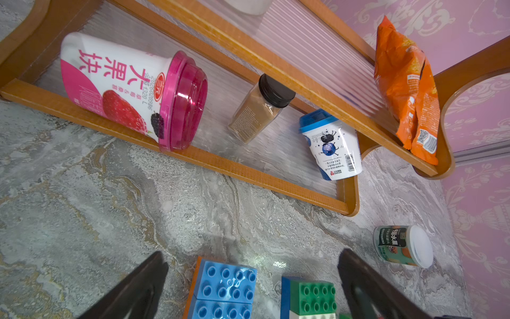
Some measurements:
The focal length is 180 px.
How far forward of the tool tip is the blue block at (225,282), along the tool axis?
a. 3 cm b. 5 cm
b.
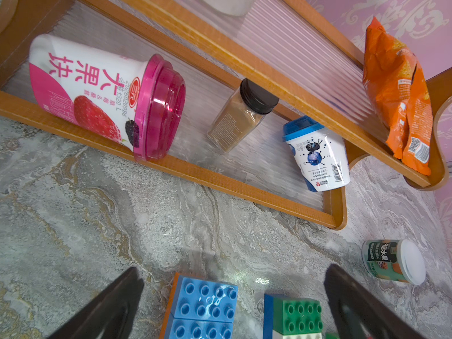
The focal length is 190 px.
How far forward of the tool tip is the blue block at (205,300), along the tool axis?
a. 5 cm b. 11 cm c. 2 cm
a.
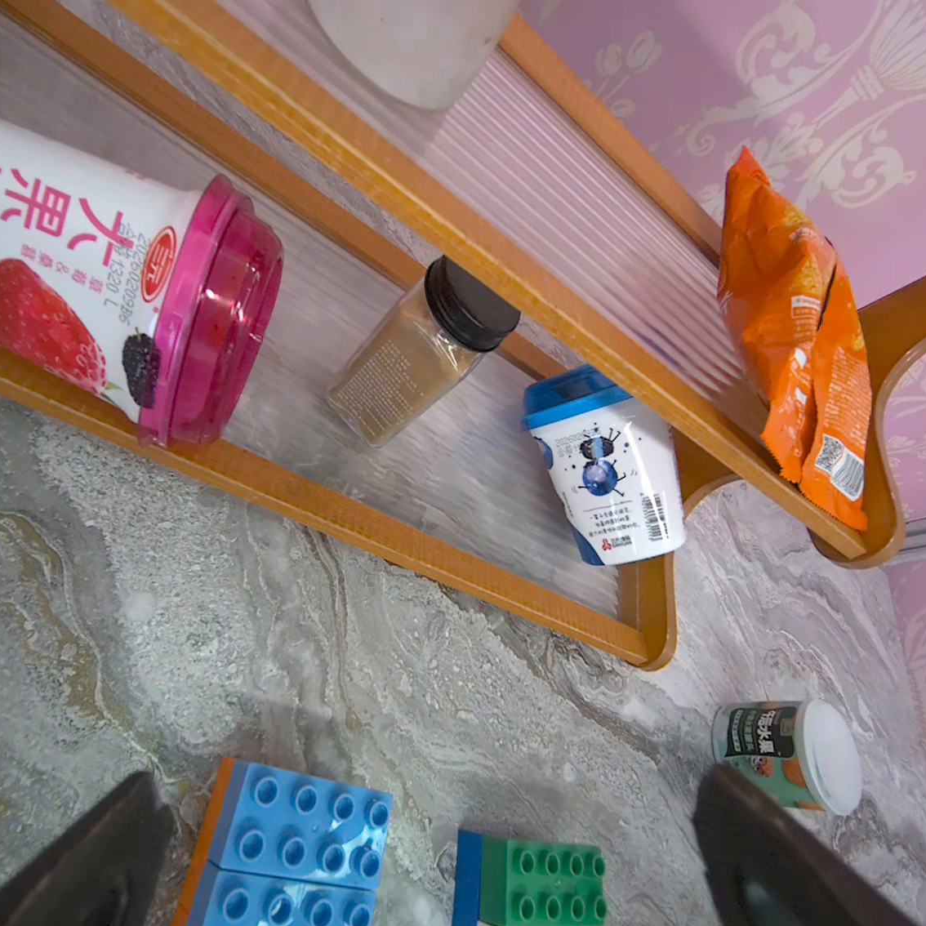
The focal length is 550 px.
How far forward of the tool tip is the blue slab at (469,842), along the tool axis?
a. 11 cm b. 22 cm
a.
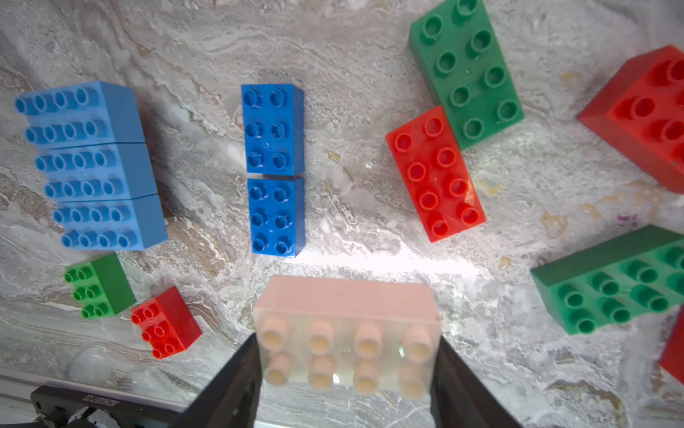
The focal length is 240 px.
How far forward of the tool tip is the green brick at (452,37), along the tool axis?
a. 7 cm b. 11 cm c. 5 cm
a.
